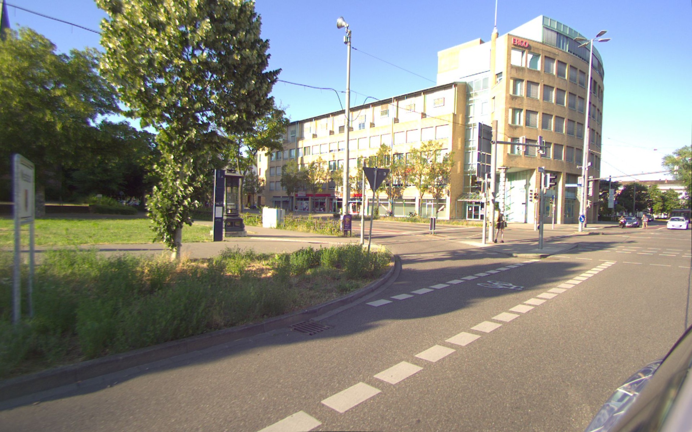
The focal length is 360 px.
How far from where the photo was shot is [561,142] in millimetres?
47389

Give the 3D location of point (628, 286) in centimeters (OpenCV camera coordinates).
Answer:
(610, 152, 759)

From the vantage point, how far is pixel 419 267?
10179 mm

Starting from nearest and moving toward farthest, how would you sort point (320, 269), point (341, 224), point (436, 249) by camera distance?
point (320, 269) < point (436, 249) < point (341, 224)

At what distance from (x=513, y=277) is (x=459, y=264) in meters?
2.29

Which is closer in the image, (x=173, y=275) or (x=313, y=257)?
(x=173, y=275)

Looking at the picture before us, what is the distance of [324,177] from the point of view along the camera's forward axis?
73.5 m

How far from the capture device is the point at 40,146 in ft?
99.6

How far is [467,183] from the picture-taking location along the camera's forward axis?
185 ft

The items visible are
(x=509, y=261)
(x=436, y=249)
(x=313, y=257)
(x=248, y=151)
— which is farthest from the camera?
(x=248, y=151)

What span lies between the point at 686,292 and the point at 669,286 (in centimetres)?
57

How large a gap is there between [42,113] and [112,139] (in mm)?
5997

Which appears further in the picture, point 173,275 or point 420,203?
point 420,203

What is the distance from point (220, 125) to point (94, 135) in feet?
91.5

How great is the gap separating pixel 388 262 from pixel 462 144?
164ft

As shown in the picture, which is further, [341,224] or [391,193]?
[391,193]

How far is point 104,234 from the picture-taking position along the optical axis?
14.3 metres

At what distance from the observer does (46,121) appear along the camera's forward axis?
27.7 m

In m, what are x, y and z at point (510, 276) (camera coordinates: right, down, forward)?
(4.13, 1.52, 8.73)

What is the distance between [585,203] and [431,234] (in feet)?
134

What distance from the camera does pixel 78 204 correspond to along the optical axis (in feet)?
137

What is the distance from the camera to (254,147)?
33381mm

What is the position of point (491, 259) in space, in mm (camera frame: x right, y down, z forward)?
(5086, 1536, 12141)
